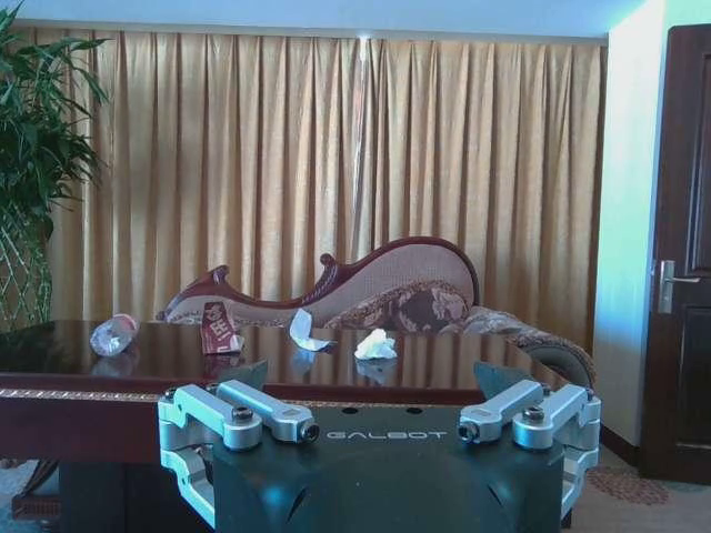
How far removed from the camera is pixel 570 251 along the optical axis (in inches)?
113.20

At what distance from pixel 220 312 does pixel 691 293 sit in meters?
2.048

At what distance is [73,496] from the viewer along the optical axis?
44.06 inches

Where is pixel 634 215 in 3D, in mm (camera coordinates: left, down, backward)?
(-1404, -260, -2135)

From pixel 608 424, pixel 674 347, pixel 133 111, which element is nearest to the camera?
pixel 674 347

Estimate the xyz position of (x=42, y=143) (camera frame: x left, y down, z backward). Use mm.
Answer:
(1495, -605, -2087)

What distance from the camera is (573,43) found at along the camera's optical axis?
2824 mm

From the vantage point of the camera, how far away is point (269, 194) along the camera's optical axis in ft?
9.265

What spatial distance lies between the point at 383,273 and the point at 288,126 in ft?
4.087

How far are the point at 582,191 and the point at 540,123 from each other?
0.525m

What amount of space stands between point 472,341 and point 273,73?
2396 millimetres

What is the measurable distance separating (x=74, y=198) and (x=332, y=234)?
5.186ft

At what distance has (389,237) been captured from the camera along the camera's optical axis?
2869 mm

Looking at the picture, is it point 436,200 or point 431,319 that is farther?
point 436,200

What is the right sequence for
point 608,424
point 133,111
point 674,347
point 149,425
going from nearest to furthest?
point 149,425 → point 674,347 → point 608,424 → point 133,111

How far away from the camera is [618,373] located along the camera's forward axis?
2217 millimetres

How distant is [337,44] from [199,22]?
0.838 m

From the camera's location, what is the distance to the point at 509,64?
2.827 m

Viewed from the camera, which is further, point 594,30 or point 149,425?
point 594,30

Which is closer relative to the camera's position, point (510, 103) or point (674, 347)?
point (674, 347)

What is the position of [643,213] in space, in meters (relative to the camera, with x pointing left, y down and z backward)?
(-1.399, -0.262, -2.063)

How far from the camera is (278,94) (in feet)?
9.171

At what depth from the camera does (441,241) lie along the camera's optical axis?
7.637ft
